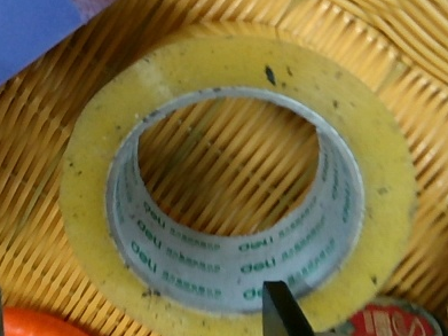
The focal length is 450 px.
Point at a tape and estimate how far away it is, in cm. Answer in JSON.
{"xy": [189, 283], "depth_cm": 16.6}
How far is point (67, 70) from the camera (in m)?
0.18
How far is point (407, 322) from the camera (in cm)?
18.0
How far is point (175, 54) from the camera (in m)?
0.13
